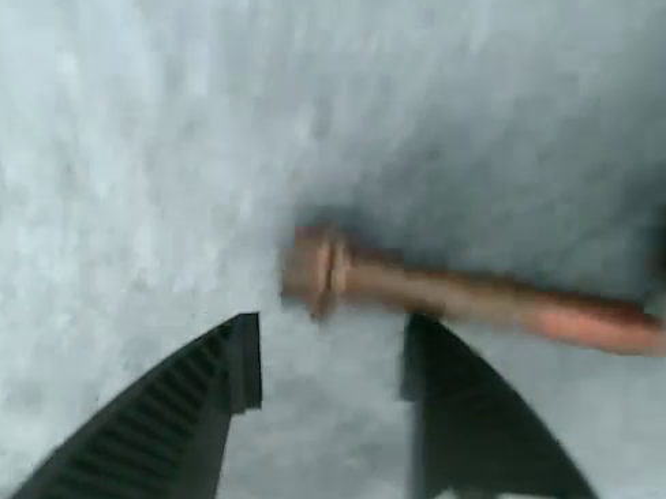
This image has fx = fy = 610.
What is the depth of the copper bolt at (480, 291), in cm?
12.1
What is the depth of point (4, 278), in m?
0.14
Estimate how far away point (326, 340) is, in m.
0.14
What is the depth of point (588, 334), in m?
0.12
